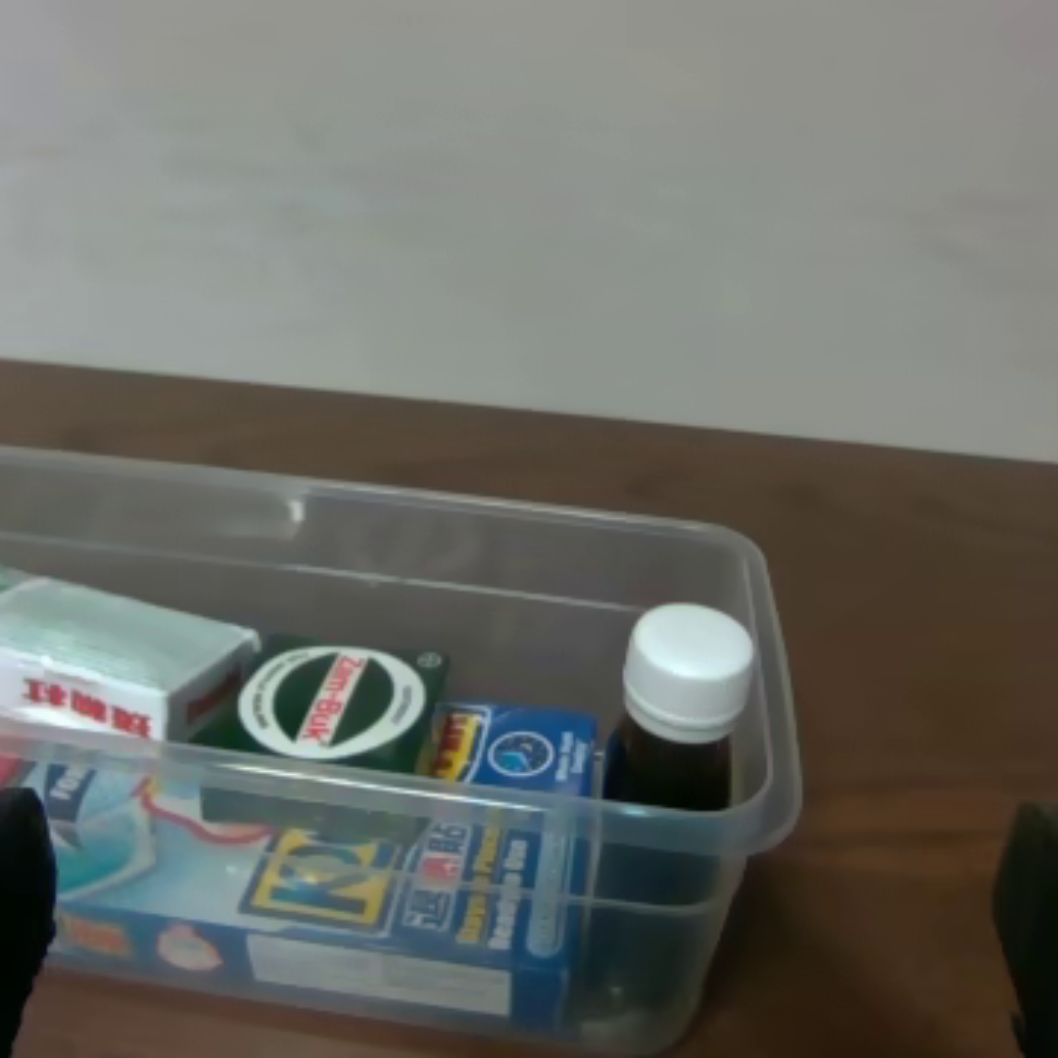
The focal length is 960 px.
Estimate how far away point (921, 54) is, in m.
0.493
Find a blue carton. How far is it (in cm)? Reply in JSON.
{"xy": [430, 921], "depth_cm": 24.5}
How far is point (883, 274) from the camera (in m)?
0.550
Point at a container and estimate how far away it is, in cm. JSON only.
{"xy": [515, 586], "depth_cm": 32.9}
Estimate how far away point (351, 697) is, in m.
0.292
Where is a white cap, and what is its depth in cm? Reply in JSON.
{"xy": [692, 645], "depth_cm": 22.7}
